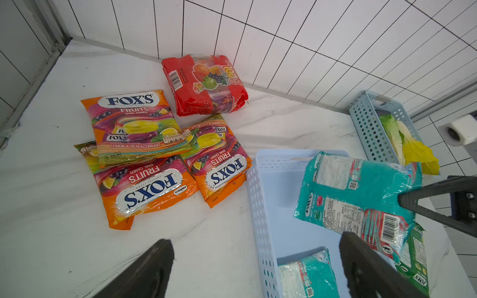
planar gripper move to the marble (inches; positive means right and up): [-10, -5]
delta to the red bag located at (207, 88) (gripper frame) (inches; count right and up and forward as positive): [-3, 1, 13]
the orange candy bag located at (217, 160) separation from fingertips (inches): 10
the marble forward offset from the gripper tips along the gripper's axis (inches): 3
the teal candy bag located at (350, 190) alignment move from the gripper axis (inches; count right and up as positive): [7, -3]
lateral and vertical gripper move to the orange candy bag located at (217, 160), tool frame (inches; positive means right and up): [-2, -3]
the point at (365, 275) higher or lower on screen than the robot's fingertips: lower
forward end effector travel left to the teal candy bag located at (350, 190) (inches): 6
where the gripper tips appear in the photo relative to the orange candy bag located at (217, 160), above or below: below
